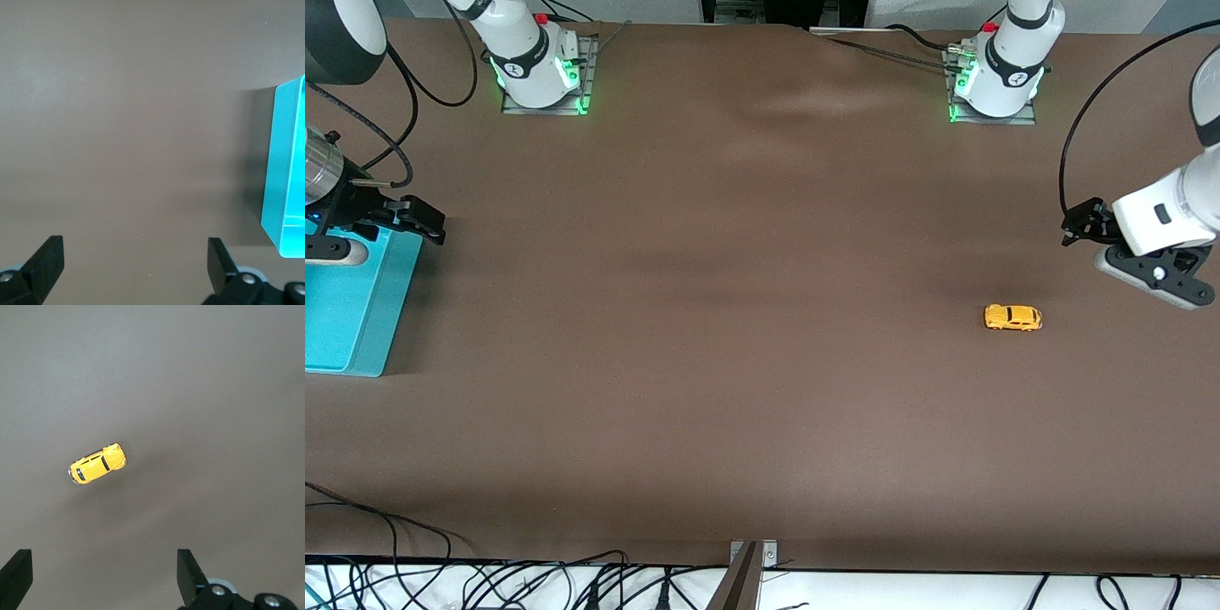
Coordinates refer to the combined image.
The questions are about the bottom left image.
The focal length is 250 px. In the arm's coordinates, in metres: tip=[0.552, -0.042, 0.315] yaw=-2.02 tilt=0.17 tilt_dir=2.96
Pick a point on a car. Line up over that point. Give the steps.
Car: at (97, 464)
Where the gripper would land: (107, 453)
Gap right in the image ≈ -0.018 m
Gap up in the image ≈ -0.016 m
Image right, in the arm's axes = (cos(yaw), sin(yaw)) = (cos(-2.02), sin(-2.02)) = (-0.434, -0.901)
Image up, in the arm's axes = (-sin(yaw), cos(yaw)) = (0.901, -0.434)
Move = gap right × image right + gap up × image up = -0.018 × (-0.434, -0.901) + (-0.016) × (0.901, -0.434) = (-0.007, 0.023) m
New position = tip + move = (0.552, -0.042) + (-0.007, 0.023) = (0.545, -0.019) m
Distance to move = √((-0.007)² + 0.023²) = 0.024 m
Lined up before the move (within 0.02 m)? 0.024 ≥ 0.02, so no
